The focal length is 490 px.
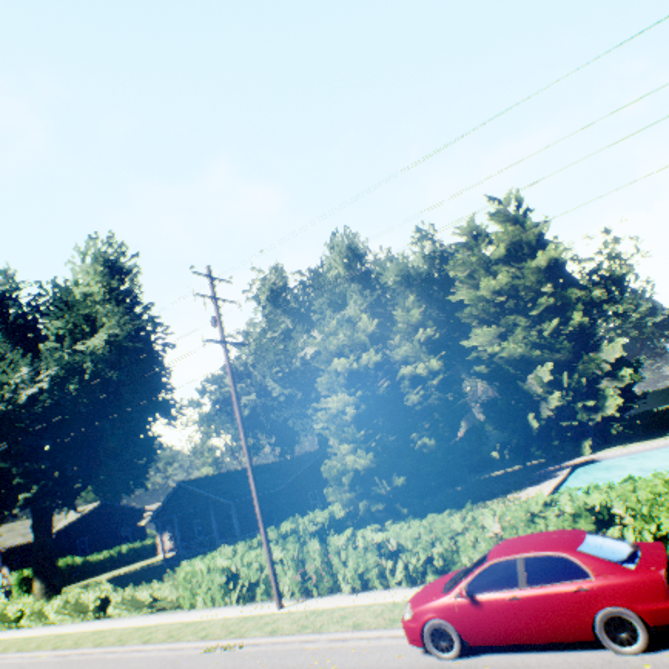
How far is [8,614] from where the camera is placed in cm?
2470

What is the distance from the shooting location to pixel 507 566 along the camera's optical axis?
8.70 m

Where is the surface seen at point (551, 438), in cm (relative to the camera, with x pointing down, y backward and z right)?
(874, -4101, 1789)

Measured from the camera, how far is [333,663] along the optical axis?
32.9 ft

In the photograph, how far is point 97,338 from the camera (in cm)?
3037

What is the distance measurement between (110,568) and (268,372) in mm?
24167

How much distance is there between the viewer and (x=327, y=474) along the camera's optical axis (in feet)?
95.3

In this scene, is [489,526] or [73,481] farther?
[73,481]

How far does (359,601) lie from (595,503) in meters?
6.83

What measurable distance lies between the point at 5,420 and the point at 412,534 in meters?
25.0

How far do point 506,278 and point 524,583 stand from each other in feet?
126

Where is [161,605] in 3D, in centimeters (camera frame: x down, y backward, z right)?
(1130, -1995, -721)

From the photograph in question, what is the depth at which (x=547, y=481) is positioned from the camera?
29813 mm

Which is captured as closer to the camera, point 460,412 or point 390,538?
point 390,538

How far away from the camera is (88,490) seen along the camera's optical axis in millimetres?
63209

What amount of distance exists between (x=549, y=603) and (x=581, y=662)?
34.5 inches

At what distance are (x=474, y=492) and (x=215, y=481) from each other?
18596 mm

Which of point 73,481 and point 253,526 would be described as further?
point 253,526

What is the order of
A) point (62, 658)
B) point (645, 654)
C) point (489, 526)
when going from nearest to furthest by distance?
point (645, 654), point (489, 526), point (62, 658)

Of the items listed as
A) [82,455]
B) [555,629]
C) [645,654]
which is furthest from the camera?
[82,455]

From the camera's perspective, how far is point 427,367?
137 ft

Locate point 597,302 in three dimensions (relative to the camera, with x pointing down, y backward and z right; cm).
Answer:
(-270, -4524, 2368)

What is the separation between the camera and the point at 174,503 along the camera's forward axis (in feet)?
122
